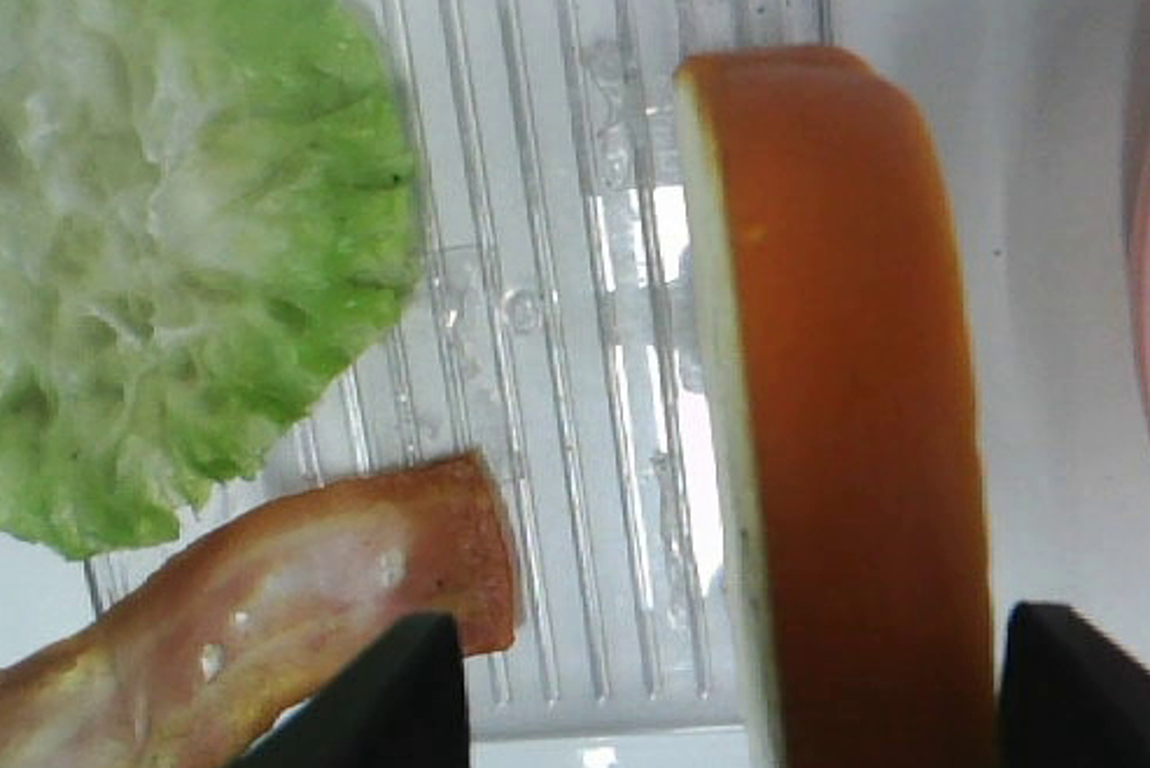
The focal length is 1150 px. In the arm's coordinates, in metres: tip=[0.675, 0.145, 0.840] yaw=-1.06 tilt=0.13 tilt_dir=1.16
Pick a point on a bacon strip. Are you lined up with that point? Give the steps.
Bacon strip: at (106, 724)
Going straight down, the gripper lands at: (759, 403)
Gap right in the image ≈ -0.106 m
Gap up in the image ≈ -0.045 m
Image right, in the arm's axes = (cos(yaw), sin(yaw)) = (cos(-1.06), sin(-1.06)) = (0.489, -0.872)
Image up, in the arm's axes = (-sin(yaw), cos(yaw)) = (0.872, 0.489)
Move = gap right × image right + gap up × image up = -0.106 × (0.489, -0.872) + (-0.045) × (0.872, 0.489) = (-0.091, 0.070) m
Goal = tip + move = (0.675, 0.145) + (-0.091, 0.070) = (0.584, 0.215) m
Distance to move = √((-0.091)² + 0.070²) = 0.115 m
Lined up (within 0.02 m)? 0.115 ≥ 0.02, so no
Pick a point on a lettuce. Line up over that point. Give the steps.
Lettuce: at (199, 159)
Going straight down, the gripper lands at: (759, 403)
Gap right in the image ≈ -0.102 m
Gap up in the image ≈ 0.045 m
Image right, in the arm's axes = (cos(yaw), sin(yaw)) = (cos(-1.06), sin(-1.06)) = (0.489, -0.872)
Image up, in the arm's axes = (-sin(yaw), cos(yaw)) = (0.872, 0.489)
Move = gap right × image right + gap up × image up = -0.102 × (0.489, -0.872) + 0.045 × (0.872, 0.489) = (-0.011, 0.111) m
Goal = tip + move = (0.675, 0.145) + (-0.011, 0.111) = (0.664, 0.256) m
Distance to move = √((-0.011)² + 0.111²) = 0.112 m
Lined up to begin with (within 0.02 m)? 0.112 ≥ 0.02, so no
